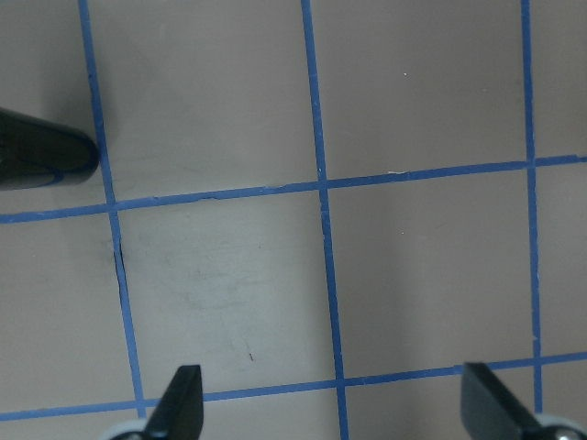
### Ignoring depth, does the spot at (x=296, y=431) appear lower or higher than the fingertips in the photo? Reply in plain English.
The spot at (x=296, y=431) is lower in the photo.

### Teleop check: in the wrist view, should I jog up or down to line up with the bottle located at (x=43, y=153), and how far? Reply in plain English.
For the arm to point straight at the bottle located at (x=43, y=153), its up/down shift in the gripper's own frame is 9.5 cm up.

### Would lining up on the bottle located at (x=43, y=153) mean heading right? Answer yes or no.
No.

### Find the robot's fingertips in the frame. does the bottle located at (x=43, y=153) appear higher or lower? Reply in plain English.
In the frame, the bottle located at (x=43, y=153) appears higher than the robot's fingertips.

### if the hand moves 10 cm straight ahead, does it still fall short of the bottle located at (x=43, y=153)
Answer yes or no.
Yes.

